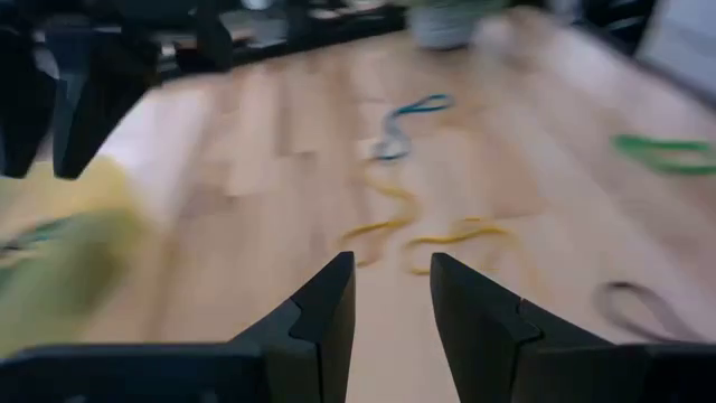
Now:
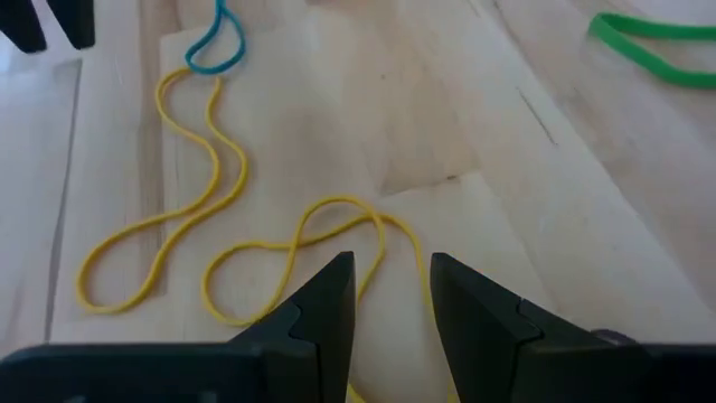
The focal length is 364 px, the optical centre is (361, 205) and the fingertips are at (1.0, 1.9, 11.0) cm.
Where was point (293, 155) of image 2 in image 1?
[442, 198]
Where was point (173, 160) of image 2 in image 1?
[374, 200]
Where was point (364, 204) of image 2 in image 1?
[484, 223]
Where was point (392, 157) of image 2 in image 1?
[498, 199]
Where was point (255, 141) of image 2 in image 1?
[420, 192]
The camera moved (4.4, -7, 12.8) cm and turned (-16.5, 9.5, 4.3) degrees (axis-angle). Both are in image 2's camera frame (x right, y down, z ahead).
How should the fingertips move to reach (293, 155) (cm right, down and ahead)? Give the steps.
Match in image 1: (442, 198)
Lens distortion: small
Corrected for the turn = (442, 198) rotated by (16.5, -9.5, -4.3) degrees = (378, 87)
Parallax in x = 378 - 293 = 85 px
Pixels from centre = 378 - 361 = 17 px
Depth = (focal length × move right - pixels from centre × move ahead) / parallax = (364 × 4.4 - 17 × 12.8) / 85 = (1601.6 - 217.6) / 85 = 1384 / 85 = 16.3 cm
Right of the camera = (x - centre x) × depth / focal length = (293 - 361) × 16.3 / 364 = -3.0 cm
Down from the camera = (y - centre y) × depth / focal length = (155 - 205) × 16.3 / 364 = -2.2 cm
Offset = (right, down, depth) - fingertips = (-3.0, -2.2, 16.3) - (1.0, 1.9, 11.0) = (-4.0, -4.1, 5.3) cm
Between the fingers? no
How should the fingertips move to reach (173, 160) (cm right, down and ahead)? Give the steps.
Match in image 1: (374, 200)
Lens distortion: small
Corrected for the turn = (374, 200) rotated by (16.5, -9.5, -4.3) degrees = (308, 92)
Parallax in x = 308 - 173 = 135 px
Pixels from centre = 308 - 361 = -53 px
Depth = (focal length × move right - pixels from centre × move ahead) / parallax = (364 × 4.4 - (-53) × 12.8) / 135 = (1601.6 - (-678.4)) / 135 = 2280 / 135 = 16.9 cm
Right of the camera = (x - centre x) × depth / focal length = (173 - 361) × 16.9 / 364 = -8.7 cm
Down from the camera = (y - centre y) × depth / focal length = (160 - 205) × 16.9 / 364 = -2.1 cm
Offset = (right, down, depth) - fingertips = (-8.7, -2.1, 16.9) - (1.0, 1.9, 11.0) = (-9.7, -4.0, 5.9) cm
Between the fingers? no
